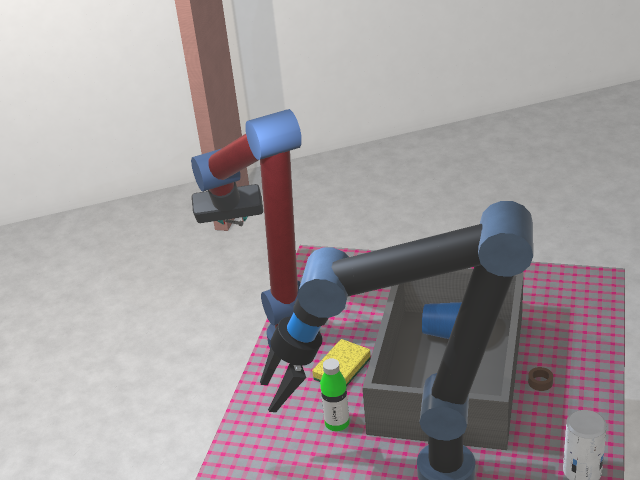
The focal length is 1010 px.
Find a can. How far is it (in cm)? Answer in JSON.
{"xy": [584, 445], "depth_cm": 169.3}
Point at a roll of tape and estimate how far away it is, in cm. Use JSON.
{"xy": [543, 374], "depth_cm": 197.4}
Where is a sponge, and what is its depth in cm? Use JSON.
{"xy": [347, 358], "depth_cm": 203.4}
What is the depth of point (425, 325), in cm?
205.3
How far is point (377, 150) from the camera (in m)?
4.239
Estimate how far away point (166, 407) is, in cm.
307.2
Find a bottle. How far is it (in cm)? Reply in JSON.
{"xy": [334, 396], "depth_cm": 185.6}
